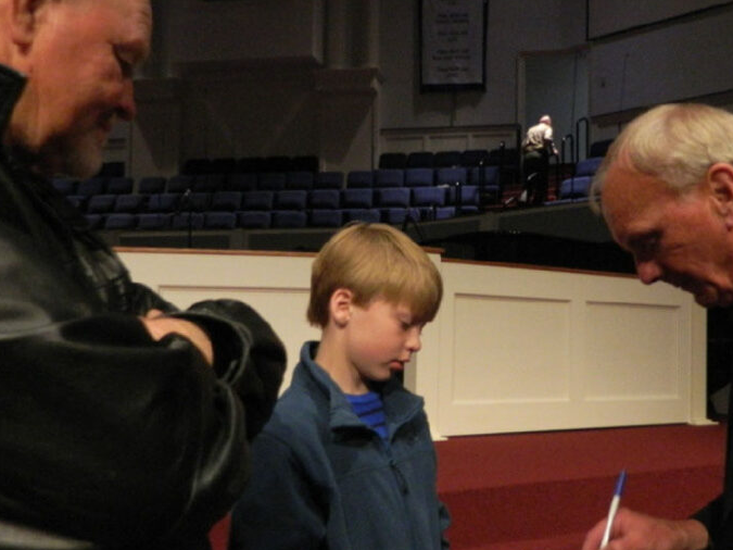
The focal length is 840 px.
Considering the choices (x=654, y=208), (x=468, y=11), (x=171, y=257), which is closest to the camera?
(x=654, y=208)

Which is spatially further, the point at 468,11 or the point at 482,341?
the point at 468,11

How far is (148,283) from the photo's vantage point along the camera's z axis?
12.3 ft

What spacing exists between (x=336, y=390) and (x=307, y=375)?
67 mm

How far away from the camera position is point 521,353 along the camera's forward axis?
174 inches

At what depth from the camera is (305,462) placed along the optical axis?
1.37 metres

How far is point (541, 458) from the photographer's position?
3.53m

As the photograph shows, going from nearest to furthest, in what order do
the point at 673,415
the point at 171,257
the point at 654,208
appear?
the point at 654,208 → the point at 171,257 → the point at 673,415

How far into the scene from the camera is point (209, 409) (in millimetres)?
747

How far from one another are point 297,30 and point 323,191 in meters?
3.18

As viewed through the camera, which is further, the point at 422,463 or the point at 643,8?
the point at 643,8

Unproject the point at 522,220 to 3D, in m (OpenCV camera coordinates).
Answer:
(1.51, -0.53, 8.02)

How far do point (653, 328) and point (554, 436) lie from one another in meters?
1.05

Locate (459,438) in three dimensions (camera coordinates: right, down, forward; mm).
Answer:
(470, 822, 4173)

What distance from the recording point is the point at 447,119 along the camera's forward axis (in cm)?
1256

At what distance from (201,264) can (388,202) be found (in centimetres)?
643

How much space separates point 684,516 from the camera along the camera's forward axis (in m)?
3.21

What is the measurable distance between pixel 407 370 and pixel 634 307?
1621 millimetres

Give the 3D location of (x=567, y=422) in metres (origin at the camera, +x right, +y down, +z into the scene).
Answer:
(1.12, 0.82, 4.57)

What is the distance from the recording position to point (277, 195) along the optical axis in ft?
34.6

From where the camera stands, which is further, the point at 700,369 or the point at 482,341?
the point at 700,369

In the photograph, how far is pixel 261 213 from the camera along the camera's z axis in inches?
398

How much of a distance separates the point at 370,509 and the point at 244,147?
12177 millimetres
